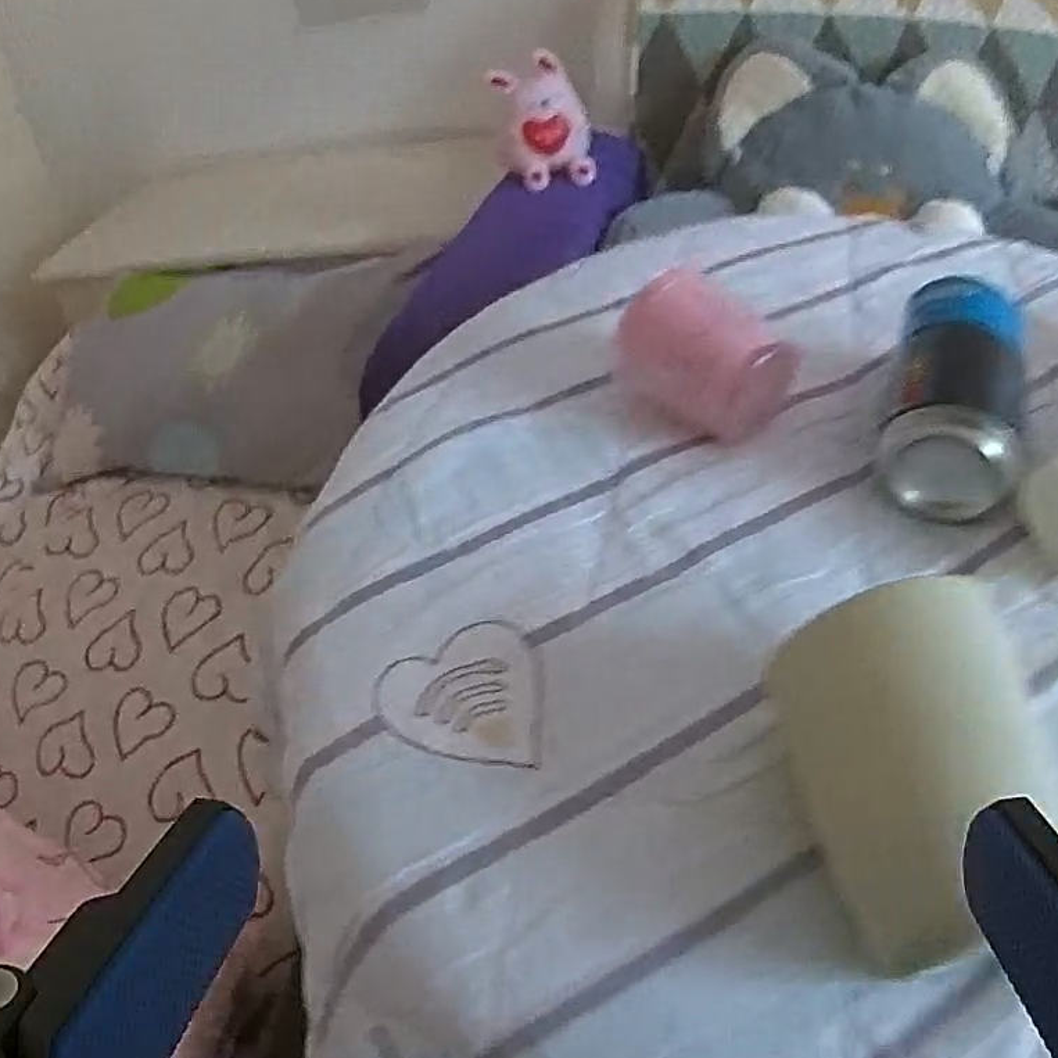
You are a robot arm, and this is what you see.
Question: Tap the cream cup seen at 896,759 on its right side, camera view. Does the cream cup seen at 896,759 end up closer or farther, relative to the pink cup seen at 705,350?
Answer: closer

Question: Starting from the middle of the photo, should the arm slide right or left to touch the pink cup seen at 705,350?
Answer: right

